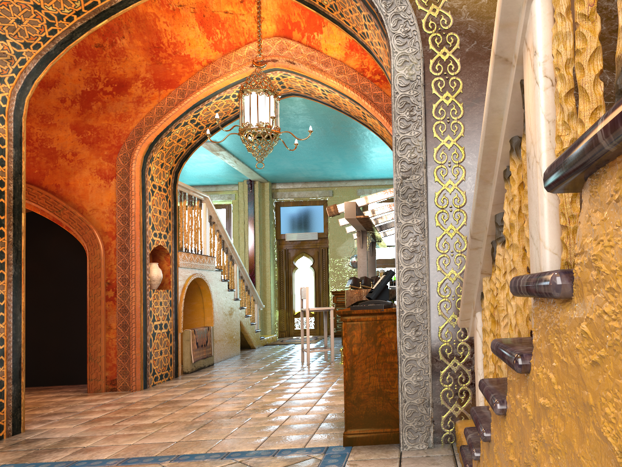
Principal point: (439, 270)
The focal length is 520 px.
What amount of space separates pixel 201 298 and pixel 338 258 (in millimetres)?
5704

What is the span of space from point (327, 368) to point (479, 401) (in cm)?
579

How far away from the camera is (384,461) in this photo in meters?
3.57

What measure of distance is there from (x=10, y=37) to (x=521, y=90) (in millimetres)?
5164

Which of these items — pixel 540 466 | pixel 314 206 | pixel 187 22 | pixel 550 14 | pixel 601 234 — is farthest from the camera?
pixel 314 206

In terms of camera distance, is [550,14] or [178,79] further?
[178,79]

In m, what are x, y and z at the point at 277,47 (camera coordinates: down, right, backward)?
(-3.03, -2.20, -7.02)

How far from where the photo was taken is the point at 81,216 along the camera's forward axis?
6.98 meters

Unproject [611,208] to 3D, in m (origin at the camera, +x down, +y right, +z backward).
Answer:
(-0.09, 0.24, -0.72)

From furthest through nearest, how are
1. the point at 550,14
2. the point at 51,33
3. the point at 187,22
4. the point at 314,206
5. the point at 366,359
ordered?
the point at 314,206, the point at 187,22, the point at 51,33, the point at 366,359, the point at 550,14

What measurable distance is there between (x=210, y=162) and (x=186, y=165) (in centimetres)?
63

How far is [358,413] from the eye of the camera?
3.97 m

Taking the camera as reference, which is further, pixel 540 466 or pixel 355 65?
pixel 355 65

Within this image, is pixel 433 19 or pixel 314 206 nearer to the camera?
pixel 433 19

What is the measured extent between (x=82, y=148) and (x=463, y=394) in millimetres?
6486

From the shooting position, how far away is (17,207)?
16.0 ft

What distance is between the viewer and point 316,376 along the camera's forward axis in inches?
293

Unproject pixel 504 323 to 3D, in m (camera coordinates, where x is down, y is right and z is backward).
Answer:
(0.21, 0.28, -2.08)

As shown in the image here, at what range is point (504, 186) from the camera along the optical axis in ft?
6.49

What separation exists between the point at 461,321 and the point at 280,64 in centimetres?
568

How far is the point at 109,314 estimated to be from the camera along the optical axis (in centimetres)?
697

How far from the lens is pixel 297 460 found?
3.67m

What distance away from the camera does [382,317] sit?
400 centimetres
